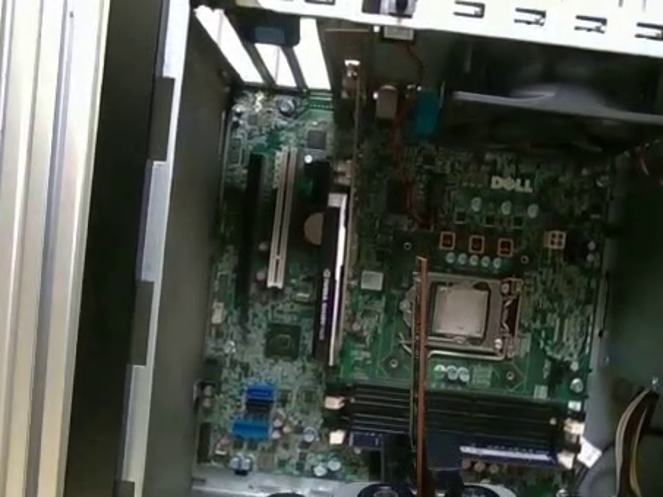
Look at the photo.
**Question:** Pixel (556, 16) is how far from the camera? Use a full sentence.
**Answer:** The z-distance from the camera to pixel (556, 16) is 21cm.

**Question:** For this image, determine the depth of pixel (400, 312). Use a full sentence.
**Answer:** The depth of pixel (400, 312) is 37cm.

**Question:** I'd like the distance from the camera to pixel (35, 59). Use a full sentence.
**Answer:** In this image, the depth of pixel (35, 59) is roughly 40cm.

